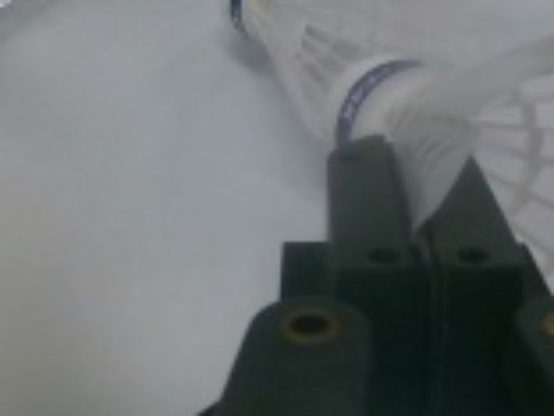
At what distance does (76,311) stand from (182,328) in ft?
0.10

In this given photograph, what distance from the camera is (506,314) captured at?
0.253 feet

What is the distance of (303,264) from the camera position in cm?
9.0

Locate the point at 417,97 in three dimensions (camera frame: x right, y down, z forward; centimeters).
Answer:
(2.3, -1.8, 12.5)

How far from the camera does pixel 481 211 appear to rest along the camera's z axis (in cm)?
8.7

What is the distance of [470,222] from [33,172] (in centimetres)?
17.9

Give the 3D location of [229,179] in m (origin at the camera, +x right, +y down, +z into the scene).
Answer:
(-0.013, -0.008, 0.218)

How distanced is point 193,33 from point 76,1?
5.4cm

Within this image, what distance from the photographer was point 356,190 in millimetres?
94

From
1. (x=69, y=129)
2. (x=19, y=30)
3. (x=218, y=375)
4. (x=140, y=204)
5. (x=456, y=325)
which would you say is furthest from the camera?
(x=19, y=30)

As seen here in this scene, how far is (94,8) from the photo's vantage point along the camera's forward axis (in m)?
0.28

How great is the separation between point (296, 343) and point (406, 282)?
1.6 cm

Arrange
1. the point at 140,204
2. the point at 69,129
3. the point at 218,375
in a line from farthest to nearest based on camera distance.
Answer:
1. the point at 69,129
2. the point at 140,204
3. the point at 218,375

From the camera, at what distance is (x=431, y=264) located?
0.265 ft

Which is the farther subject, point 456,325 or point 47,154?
point 47,154

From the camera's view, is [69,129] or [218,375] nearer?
[218,375]

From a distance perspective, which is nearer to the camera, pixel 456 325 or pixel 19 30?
pixel 456 325

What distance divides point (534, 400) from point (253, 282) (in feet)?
0.44

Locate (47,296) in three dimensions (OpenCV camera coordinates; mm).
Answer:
(-60, 23, 209)

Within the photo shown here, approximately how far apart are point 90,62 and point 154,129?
0.04m

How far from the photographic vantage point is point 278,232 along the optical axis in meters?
0.20

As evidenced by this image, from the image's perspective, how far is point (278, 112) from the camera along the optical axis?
0.747 feet

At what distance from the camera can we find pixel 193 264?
0.671 ft
